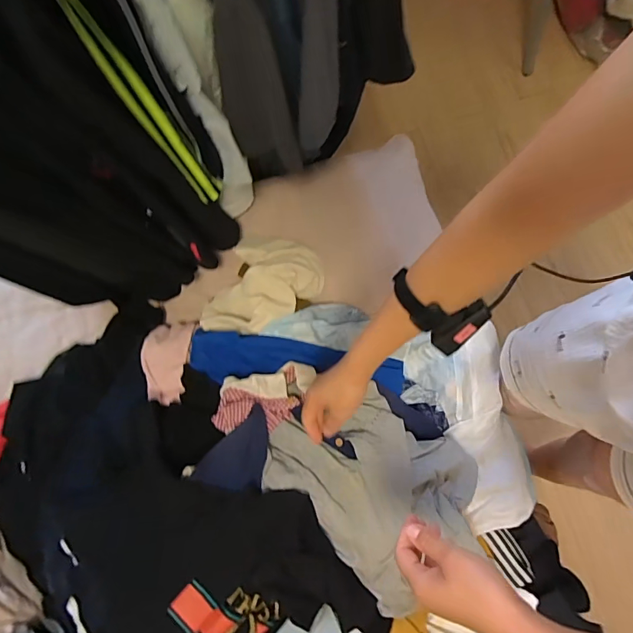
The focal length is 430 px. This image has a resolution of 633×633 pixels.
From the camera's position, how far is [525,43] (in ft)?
5.17

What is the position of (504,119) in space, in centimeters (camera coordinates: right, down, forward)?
(66.7, -69.9, 151.2)

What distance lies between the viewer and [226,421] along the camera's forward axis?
66.4 centimetres

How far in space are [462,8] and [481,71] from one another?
0.29 meters

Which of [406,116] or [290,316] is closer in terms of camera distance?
[290,316]

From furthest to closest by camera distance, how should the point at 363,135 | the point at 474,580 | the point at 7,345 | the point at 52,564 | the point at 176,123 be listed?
the point at 363,135 > the point at 7,345 > the point at 52,564 > the point at 176,123 > the point at 474,580

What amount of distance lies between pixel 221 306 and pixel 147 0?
0.50 m

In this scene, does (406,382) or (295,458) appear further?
(406,382)

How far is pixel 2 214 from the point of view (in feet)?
1.63

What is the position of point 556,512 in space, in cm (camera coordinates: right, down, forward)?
(60.6, 49.6, 108.0)

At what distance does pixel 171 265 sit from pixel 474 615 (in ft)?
2.06

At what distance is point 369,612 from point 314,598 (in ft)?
0.28

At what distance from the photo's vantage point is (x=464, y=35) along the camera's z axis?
159.7cm

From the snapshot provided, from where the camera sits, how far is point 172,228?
0.68m

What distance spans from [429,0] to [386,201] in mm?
1289

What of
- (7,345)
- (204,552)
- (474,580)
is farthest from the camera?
(7,345)

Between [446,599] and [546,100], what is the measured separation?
1.66 m

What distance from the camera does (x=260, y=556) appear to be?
2.010 ft

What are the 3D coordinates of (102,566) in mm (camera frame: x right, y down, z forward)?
(-303, 354, 606)

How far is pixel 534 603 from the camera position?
70.9cm

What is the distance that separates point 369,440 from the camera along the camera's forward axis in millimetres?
670

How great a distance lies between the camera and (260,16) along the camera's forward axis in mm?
459

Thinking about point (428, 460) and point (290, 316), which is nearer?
point (428, 460)
